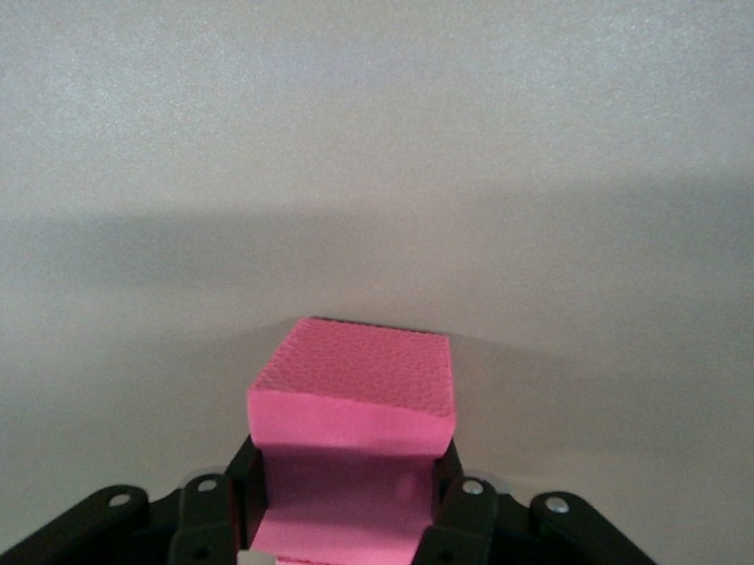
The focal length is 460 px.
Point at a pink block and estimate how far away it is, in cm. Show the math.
Position in the image: (351, 406)
Edges: (255, 441), (449, 441)
Size in the image = 449 - 255 = 194 px
Physical size ≈ 5.8 cm
Depth = focal length · physical size / size in the image = 460 · 5.8 / 194 = 13.8 cm
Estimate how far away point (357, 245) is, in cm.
17.7
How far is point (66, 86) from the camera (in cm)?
16.9
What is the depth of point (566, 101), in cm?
15.5
